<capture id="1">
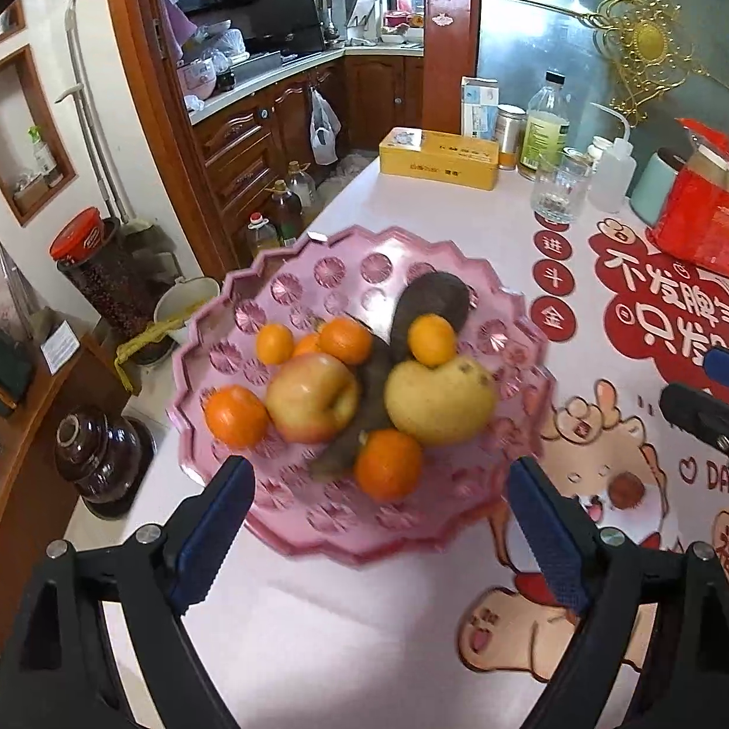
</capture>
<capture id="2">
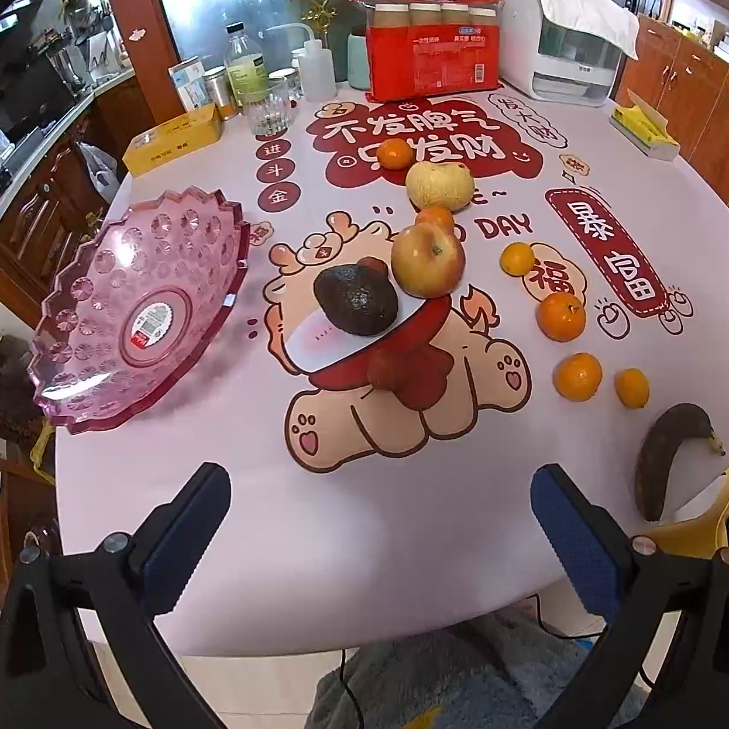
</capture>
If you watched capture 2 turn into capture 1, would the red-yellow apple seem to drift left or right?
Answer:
left
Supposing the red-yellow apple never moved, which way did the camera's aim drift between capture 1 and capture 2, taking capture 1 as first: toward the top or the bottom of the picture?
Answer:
the bottom
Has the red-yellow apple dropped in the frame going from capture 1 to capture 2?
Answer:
no
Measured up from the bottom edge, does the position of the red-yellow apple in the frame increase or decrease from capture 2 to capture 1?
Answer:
decrease
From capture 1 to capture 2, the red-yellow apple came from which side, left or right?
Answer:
left
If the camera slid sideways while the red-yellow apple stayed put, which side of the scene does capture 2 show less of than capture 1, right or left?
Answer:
right
